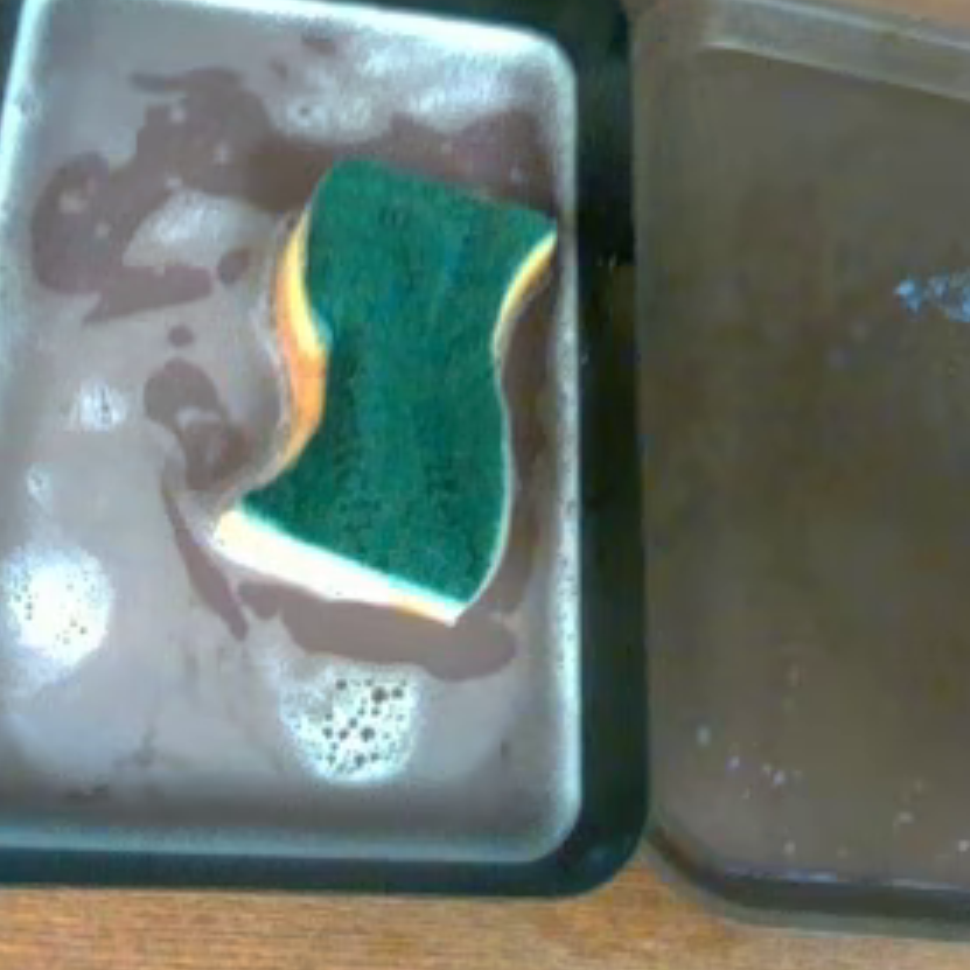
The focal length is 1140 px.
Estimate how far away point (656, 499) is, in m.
0.338
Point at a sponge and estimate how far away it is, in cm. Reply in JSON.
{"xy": [369, 520], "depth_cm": 28.6}
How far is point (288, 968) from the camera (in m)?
0.281
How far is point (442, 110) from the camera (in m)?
0.357
